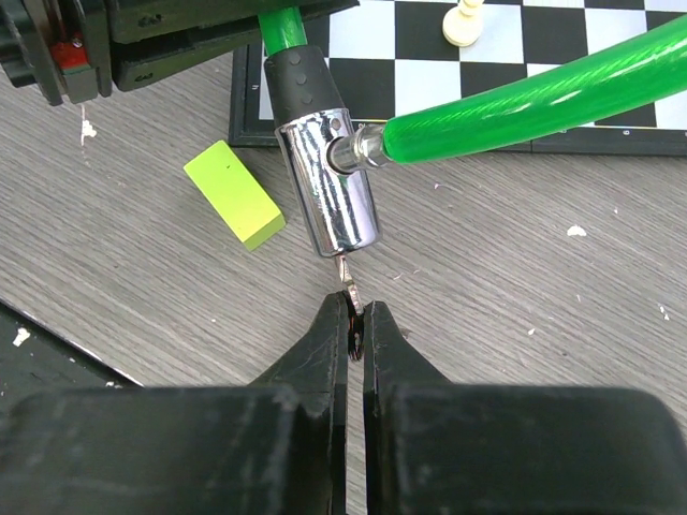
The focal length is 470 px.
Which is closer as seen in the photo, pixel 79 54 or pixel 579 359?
pixel 79 54

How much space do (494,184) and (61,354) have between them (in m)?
0.248

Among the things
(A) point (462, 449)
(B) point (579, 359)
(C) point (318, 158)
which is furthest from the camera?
(B) point (579, 359)

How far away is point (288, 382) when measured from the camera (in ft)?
0.268

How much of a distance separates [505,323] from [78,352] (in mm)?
225

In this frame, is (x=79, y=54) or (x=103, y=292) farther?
(x=103, y=292)

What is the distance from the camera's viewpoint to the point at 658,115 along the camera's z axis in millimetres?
243

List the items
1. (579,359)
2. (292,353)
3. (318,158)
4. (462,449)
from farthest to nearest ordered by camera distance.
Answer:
(579,359), (318,158), (292,353), (462,449)

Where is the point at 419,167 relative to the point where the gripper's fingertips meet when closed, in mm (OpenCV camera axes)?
(38, -68, 111)

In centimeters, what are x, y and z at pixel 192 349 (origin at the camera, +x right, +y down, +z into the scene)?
(-7.8, 4.8, 24.6)

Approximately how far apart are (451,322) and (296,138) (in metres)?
0.158

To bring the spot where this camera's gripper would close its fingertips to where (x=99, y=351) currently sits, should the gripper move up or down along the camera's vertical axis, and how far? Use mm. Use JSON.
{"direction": "down", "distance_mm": 31}

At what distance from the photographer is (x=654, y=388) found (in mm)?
240

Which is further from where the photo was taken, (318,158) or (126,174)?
(126,174)

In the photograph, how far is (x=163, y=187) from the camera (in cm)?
26.0

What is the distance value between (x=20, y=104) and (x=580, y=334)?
13.20 inches

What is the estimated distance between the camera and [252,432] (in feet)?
0.108

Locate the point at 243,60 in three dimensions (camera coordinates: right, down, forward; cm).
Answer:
(-5.2, -10.4, 24.7)

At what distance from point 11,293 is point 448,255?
0.763 ft

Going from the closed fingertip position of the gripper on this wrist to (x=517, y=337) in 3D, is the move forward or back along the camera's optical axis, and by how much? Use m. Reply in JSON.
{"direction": "forward", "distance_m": 0.095}

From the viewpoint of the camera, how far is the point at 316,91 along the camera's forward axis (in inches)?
4.79

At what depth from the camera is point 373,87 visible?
0.246 metres

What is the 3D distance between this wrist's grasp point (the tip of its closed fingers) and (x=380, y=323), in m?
0.033

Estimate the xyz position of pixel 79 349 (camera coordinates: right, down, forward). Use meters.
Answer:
(-0.136, 0.048, 0.247)

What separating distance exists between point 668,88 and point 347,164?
0.235 ft

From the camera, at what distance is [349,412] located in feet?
0.324

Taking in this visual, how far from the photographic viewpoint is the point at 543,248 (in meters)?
0.252
